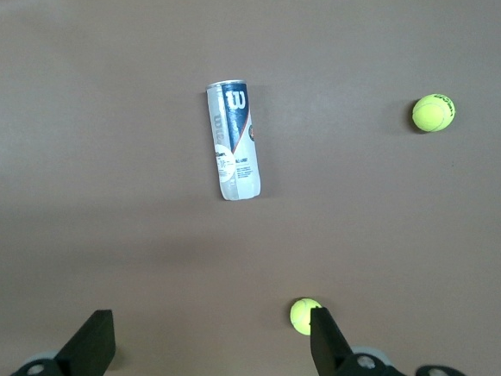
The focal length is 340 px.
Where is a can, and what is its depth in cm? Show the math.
Location: (228, 96)
Endpoints: (225, 81), (242, 198)
Apparent span = √((242 - 225)² + (198 - 81)²) = 118 px
Actual span ≈ 20.4 cm
Depth = focal length · actual span / apparent span = 340 · 20.4 / 118 = 58.8 cm
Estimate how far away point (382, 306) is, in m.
0.696
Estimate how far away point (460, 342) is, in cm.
70.3
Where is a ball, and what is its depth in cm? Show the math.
Location: (435, 109)
Endpoints: (433, 94), (433, 131)
Apparent span = 131 - 94 = 37 px
Actual span ≈ 6.5 cm
Depth = focal length · actual span / apparent span = 340 · 6.5 / 37 = 59.7 cm
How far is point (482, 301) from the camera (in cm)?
68.7
